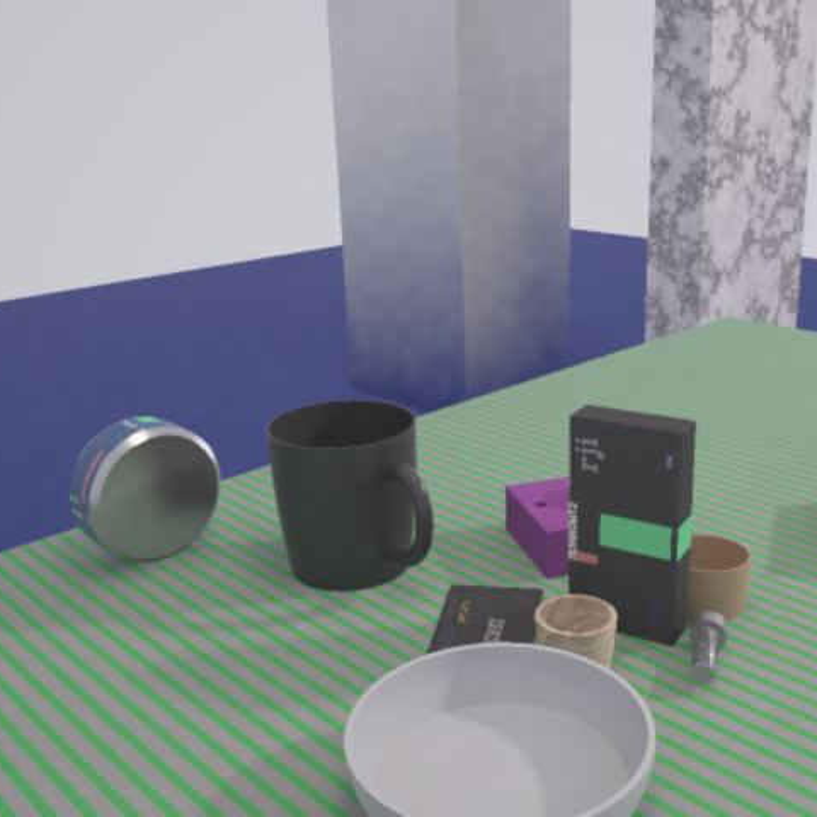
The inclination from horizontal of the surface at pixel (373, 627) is 0 deg.
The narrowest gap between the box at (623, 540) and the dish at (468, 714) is 7.7cm.
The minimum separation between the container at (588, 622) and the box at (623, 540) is 1.9cm.
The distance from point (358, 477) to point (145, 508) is 14.4cm.
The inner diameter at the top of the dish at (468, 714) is 11.8cm.
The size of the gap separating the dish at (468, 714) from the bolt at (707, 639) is 5.7cm.
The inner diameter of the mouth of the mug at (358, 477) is 8.4cm.
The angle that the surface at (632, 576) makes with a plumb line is 0 deg.
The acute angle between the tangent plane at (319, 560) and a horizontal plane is 83 deg.
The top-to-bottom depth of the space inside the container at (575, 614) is 2.5cm.
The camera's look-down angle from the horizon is 18 deg.
